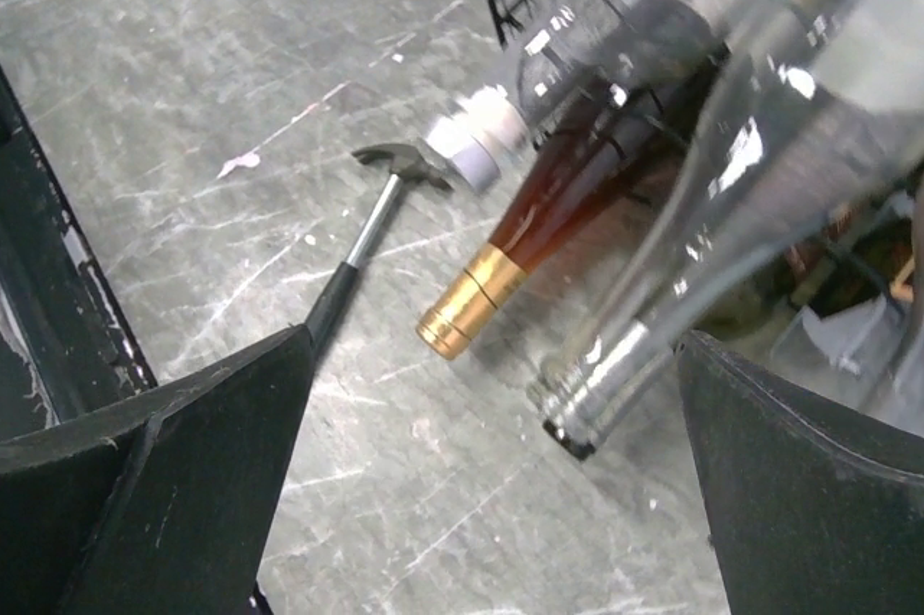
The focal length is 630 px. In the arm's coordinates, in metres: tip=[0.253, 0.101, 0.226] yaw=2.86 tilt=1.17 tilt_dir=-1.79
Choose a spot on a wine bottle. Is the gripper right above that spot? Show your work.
Wine bottle: at (616, 140)
Going straight down, the gripper lands at: (534, 381)
Error right in the picture ≈ 0.035 m
Error up in the picture ≈ 0.135 m
Picture right, in the arm's axes = (cos(yaw), sin(yaw)) = (cos(2.86), sin(2.86)) = (-0.961, 0.278)
Picture up, in the arm's axes = (-sin(yaw), cos(yaw)) = (-0.278, -0.961)
Move = error right * picture right + error up * picture up = 0.035 * (-0.961, 0.278) + 0.135 * (-0.278, -0.961) = (-0.071, -0.120) m
New position = tip + move = (0.253, 0.101) + (-0.071, -0.120) = (0.182, -0.019) m
Distance to move = sqrt((-0.071)^2 + (-0.120)^2) = 0.139 m
Lined up (within 0.02 m)? 0.139 >= 0.02, so no
